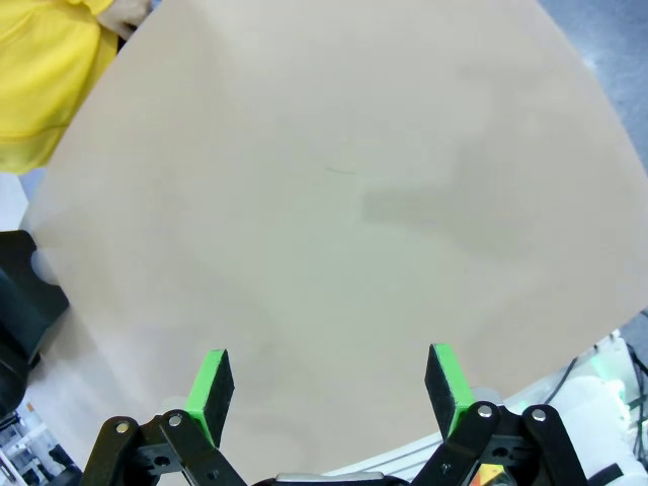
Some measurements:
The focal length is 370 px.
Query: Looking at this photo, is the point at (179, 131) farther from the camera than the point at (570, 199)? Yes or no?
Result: yes
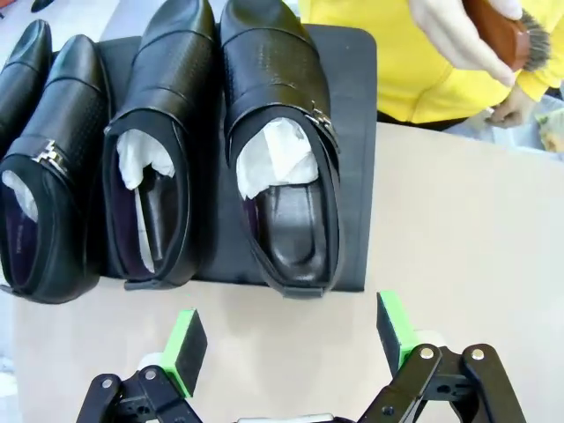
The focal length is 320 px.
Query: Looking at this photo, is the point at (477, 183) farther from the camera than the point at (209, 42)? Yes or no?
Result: yes
